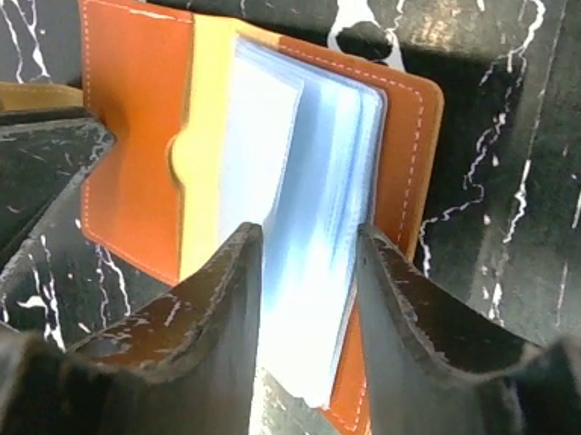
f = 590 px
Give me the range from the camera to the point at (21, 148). ~19.8 cm
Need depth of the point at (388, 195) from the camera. ~15.1 cm
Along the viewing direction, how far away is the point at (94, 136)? ~21.7 cm
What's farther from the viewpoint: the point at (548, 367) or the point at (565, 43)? the point at (565, 43)
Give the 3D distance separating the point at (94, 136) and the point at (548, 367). ~20.4 cm
